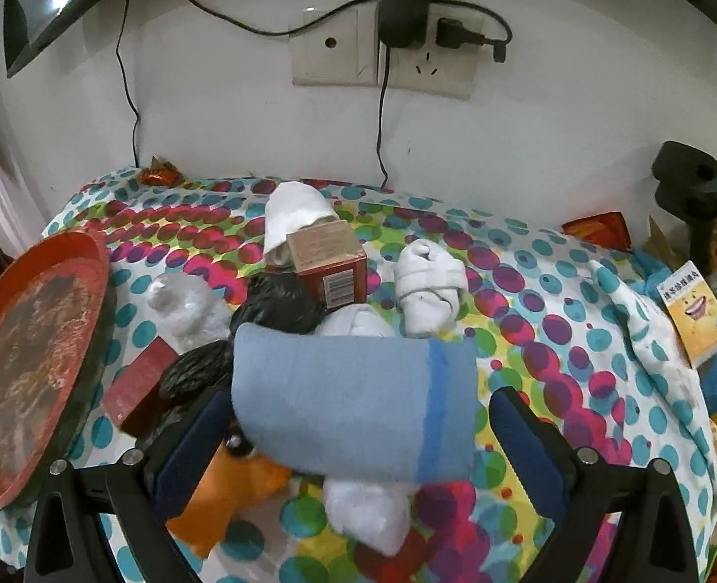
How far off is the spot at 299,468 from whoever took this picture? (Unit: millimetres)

101mm

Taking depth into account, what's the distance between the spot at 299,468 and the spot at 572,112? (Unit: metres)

0.329m

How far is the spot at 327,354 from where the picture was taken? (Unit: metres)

0.108m

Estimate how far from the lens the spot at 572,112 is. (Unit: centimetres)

19.9cm

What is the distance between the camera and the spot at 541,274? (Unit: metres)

0.239m

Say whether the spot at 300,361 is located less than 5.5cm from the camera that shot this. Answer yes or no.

no

